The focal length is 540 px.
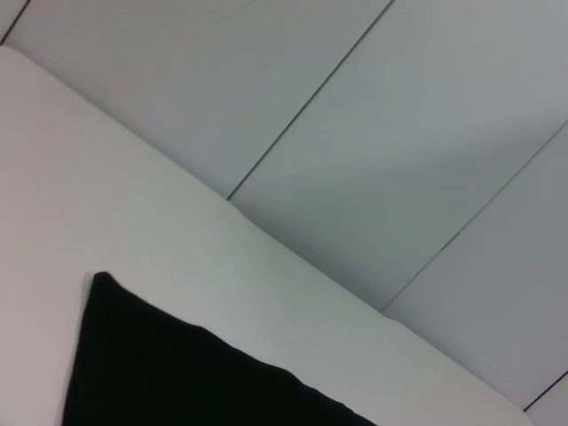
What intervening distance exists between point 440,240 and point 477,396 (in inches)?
10.77

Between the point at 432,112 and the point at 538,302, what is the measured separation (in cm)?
40.7

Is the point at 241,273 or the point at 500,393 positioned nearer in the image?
the point at 241,273

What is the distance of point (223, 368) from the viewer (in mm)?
458

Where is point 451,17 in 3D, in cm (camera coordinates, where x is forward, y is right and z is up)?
(76.4, 24.2, 27.8)

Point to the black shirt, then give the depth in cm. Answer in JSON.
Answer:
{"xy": [177, 372], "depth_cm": 41.2}

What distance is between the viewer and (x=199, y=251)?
2.046 ft

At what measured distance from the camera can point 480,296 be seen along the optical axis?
954 mm

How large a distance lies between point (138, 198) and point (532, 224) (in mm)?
645

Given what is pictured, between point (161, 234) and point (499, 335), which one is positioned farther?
point (499, 335)

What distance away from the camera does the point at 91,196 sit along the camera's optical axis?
0.550 meters

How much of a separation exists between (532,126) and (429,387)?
42.5 cm

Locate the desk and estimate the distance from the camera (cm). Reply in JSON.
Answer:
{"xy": [106, 194], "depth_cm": 57.6}

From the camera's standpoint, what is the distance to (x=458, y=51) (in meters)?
0.784

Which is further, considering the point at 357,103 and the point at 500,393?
the point at 500,393

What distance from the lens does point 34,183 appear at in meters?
0.495

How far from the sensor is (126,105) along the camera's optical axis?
0.788 m

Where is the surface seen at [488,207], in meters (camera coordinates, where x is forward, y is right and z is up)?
(0.886, 0.343, 0.014)

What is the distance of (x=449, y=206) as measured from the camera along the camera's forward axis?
882 millimetres
